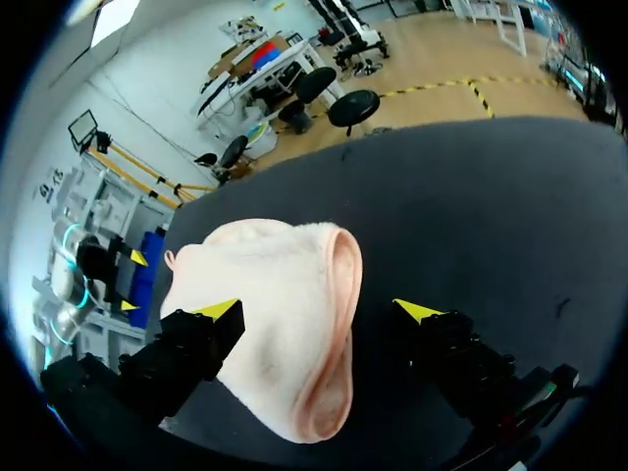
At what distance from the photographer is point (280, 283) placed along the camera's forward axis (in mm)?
200

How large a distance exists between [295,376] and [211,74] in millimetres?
2894

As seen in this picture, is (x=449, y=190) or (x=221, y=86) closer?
(x=449, y=190)

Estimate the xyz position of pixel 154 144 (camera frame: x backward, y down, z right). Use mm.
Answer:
(-1471, -922, -1693)

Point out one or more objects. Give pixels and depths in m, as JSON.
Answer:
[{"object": "towel", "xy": [275, 293], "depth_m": 0.200}]

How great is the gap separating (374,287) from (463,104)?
142.9 cm

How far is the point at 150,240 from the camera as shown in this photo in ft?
4.327

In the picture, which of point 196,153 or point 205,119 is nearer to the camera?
point 205,119

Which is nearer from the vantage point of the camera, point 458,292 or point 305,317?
point 458,292

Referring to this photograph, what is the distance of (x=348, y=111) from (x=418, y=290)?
1.026 m

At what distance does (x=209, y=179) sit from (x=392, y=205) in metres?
2.353

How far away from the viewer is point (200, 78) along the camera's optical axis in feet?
5.721

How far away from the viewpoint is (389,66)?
147.2 cm

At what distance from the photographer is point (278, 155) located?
1798 mm

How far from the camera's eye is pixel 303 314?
172 mm

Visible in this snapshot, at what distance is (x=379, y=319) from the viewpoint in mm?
144

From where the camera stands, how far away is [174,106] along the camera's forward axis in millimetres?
1560

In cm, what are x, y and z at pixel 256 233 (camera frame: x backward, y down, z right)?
(-25.8, -0.2, -8.0)
